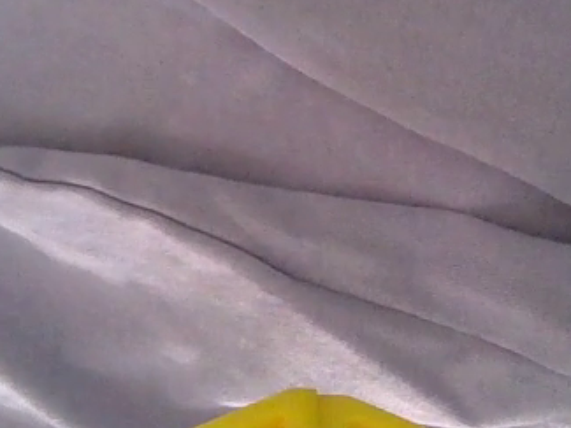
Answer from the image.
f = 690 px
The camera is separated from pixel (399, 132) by 14 centimeters.
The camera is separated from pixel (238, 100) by 14 centimeters.
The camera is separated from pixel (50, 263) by 16 centimeters.
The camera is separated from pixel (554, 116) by 13 centimeters.
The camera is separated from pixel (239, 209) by 14 centimeters.
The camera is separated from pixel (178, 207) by 14 centimeters.
